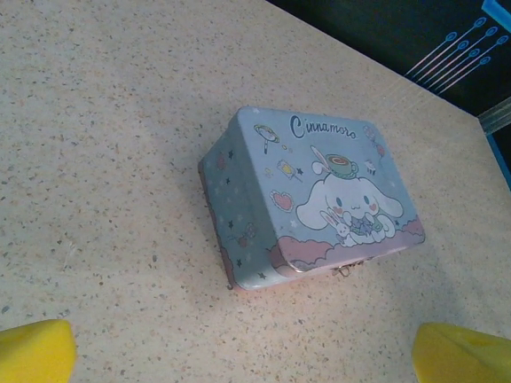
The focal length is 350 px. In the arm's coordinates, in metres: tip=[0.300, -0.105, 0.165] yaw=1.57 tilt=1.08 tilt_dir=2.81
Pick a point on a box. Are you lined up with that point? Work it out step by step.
Box: at (307, 197)
Spot straight below the gripper: (112, 374)
Error right in the picture ≈ 0.100 m
Error up in the picture ≈ 0.117 m
Picture right, in the arm's axes = (cos(yaw), sin(yaw)) = (cos(1.57), sin(1.57)) = (0.001, 1.000)
Picture up, in the arm's axes = (-sin(yaw), cos(yaw)) = (-1.000, 0.001)
Move = error right × picture right + error up × picture up = 0.100 × (0.001, 1.000) + 0.117 × (-1.000, 0.001) = (-0.117, 0.100) m
Target = tip + move = (0.300, -0.105) + (-0.117, 0.100) = (0.183, -0.005) m
Length of the move = √((-0.117)² + 0.100²) = 0.154 m
Lined up (within 0.02 m)? 0.154 ≥ 0.02, so no
